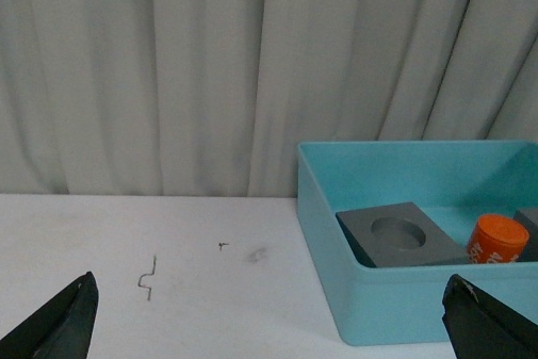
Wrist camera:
Would moving the gripper 10 centimetres in its pointing direction leave it still before the orange can? (yes/no)
Answer: Yes
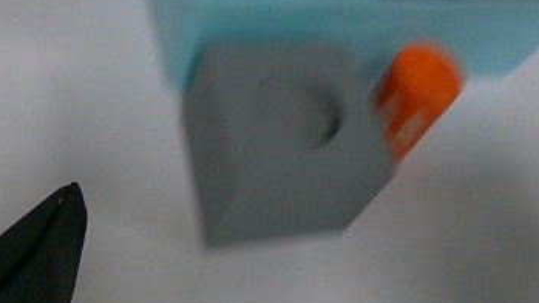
Would moving the gripper 6.9 centimetres in its pointing direction leave it still before the gray cube located at (291, 160)? (yes/no)
Answer: Yes
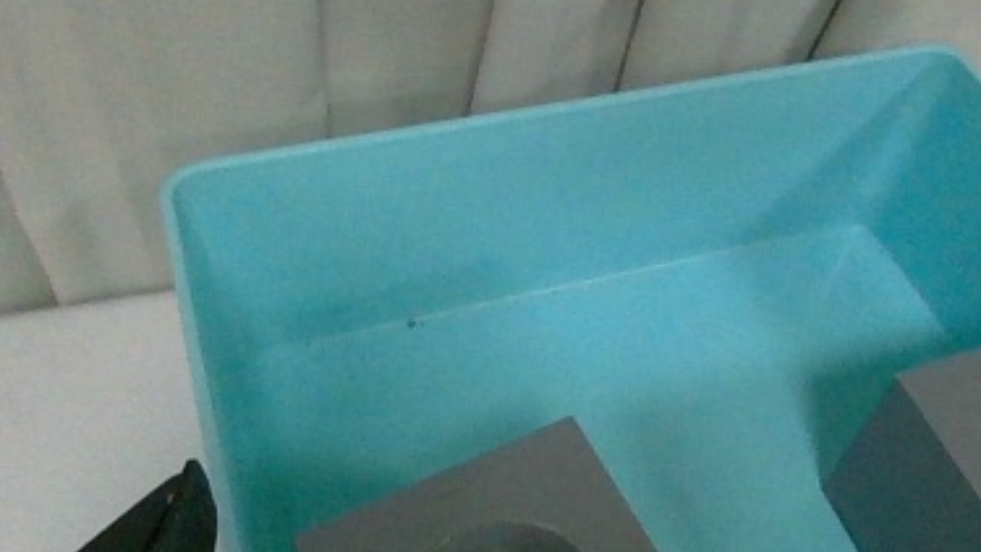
Would moving the gripper 40 centimetres in its pointing direction leave it still before the gray cube located at (953, 485)? (yes/no)
Answer: No
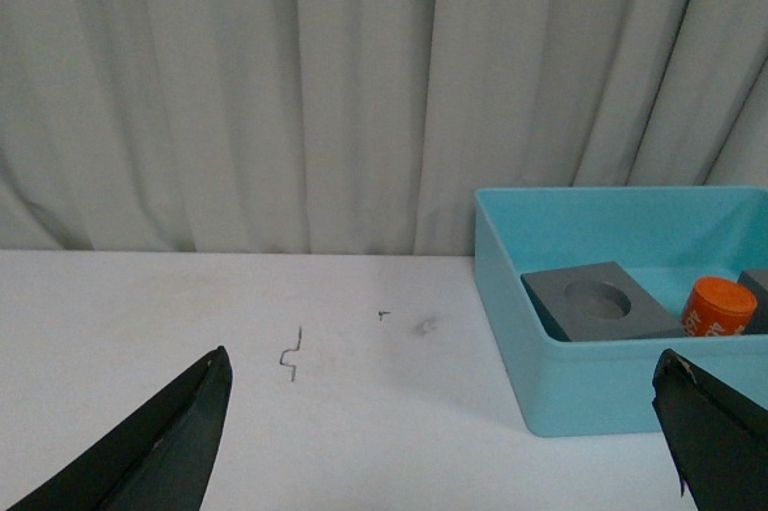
Would moving the gripper 27 centimetres in its pointing direction leave it still before the blue box located at (555, 373)? (yes/no)
Answer: No
